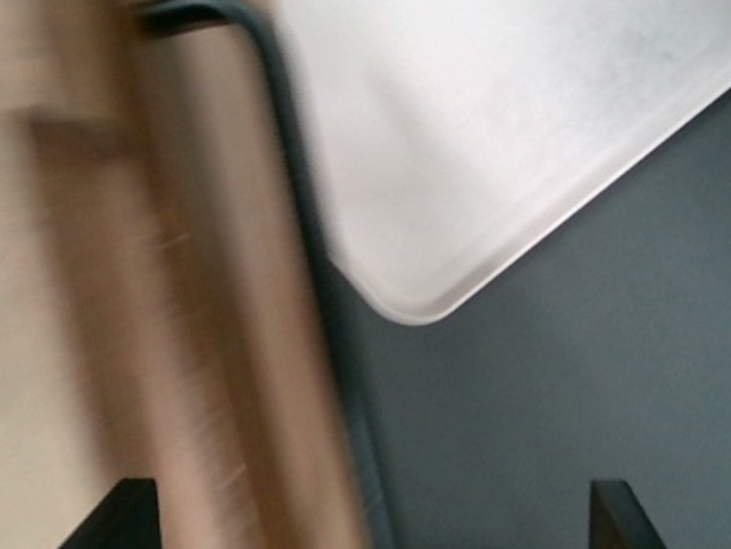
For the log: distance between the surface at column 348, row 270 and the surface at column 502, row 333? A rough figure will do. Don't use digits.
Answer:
One hundred one millimetres.
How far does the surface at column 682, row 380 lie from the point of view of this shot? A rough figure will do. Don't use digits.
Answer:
Four hundred seventeen millimetres.
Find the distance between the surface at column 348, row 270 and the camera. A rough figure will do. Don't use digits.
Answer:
Four hundred fifty-four millimetres.
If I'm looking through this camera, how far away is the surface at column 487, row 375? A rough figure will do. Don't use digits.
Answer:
Four hundred forty-nine millimetres.
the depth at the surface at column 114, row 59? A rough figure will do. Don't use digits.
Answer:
One hundred seventy-three millimetres.
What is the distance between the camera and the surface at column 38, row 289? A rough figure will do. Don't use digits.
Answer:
One hundred fifty millimetres.
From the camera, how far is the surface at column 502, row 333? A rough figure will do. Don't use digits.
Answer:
Four hundred forty millimetres.
